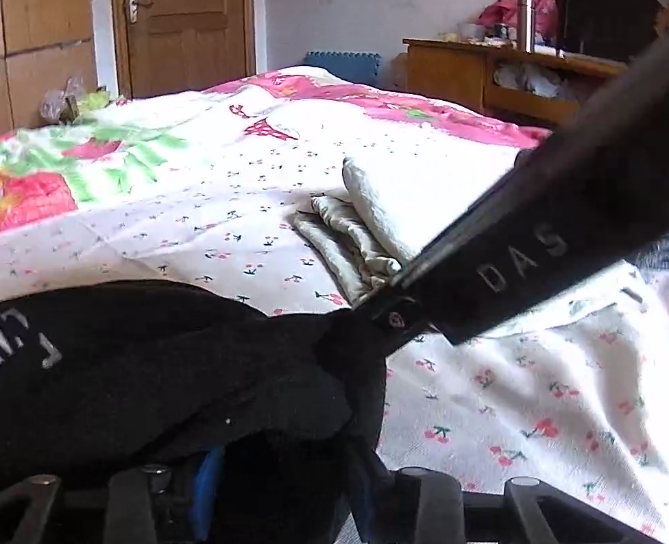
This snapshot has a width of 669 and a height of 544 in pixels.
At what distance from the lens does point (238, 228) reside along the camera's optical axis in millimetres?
417

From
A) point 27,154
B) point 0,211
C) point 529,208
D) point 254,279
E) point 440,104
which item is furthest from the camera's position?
point 440,104

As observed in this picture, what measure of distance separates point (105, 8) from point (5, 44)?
87.7cm

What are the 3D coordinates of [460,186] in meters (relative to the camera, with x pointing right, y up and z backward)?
(0.108, 0.074, -0.426)

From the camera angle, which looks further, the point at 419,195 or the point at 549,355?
the point at 419,195

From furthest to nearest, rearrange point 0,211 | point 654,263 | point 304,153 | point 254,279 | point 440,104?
1. point 440,104
2. point 304,153
3. point 0,211
4. point 654,263
5. point 254,279

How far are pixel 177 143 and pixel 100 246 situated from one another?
1.033 ft

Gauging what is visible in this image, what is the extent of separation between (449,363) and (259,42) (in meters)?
3.30

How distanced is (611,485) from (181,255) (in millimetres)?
300

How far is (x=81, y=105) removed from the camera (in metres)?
1.84

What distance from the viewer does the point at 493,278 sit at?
0.295 ft

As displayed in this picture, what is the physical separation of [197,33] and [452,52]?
6.035 feet

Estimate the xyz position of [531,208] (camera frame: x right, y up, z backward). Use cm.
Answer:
(3.2, 1.1, -7.9)

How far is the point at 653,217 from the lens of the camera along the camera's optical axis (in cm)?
6.7

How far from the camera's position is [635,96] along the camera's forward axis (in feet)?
0.21

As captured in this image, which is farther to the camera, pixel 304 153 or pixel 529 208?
pixel 304 153

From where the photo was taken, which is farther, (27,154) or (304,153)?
(27,154)

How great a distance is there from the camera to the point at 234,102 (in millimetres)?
925

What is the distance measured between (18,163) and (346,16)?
2.31 metres

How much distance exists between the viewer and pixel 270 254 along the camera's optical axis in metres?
0.36

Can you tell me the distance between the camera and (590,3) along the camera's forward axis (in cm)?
145.9

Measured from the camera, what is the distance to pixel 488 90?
154.4cm

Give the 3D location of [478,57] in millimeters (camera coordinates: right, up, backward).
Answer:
(481, 709, -1538)
